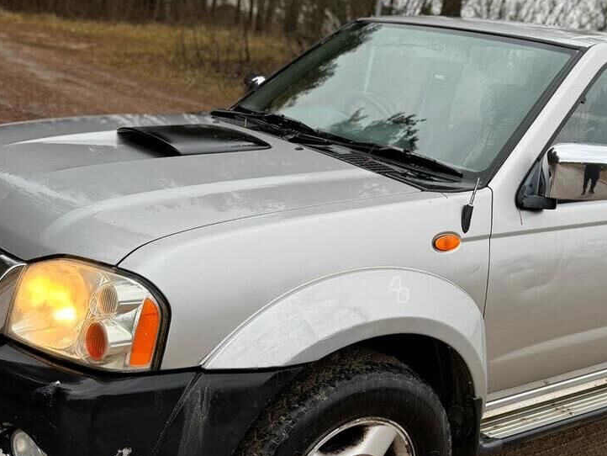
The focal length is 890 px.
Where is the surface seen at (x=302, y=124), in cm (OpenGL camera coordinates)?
(0, 42, -374)

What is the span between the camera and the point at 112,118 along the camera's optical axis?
3.86 meters

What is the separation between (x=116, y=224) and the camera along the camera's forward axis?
2.51 metres

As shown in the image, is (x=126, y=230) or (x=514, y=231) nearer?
(x=126, y=230)

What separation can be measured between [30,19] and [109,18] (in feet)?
15.2

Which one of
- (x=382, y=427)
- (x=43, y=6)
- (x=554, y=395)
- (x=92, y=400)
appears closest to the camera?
(x=92, y=400)

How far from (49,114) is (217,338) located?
9.92m

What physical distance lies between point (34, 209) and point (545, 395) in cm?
197

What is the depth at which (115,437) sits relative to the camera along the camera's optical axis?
2354mm

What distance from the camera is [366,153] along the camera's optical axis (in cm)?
334

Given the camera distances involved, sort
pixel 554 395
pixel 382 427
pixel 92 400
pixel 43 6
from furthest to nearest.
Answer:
pixel 43 6
pixel 554 395
pixel 382 427
pixel 92 400

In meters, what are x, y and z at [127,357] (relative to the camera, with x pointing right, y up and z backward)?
(-0.45, -0.34, -2.37)

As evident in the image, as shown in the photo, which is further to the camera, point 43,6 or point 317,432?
point 43,6

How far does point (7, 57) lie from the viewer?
684 inches

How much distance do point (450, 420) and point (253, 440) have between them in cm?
83

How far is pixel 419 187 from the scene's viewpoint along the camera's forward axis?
2.95 metres

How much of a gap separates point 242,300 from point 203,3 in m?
32.2

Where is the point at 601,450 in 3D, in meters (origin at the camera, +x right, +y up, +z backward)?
(1.44, -1.08, -4.16)

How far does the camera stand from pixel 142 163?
9.84ft

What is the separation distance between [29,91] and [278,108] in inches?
412

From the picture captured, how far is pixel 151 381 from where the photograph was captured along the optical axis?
7.77 feet

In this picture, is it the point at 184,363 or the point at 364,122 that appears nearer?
the point at 184,363

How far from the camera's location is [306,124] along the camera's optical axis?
3.73 m
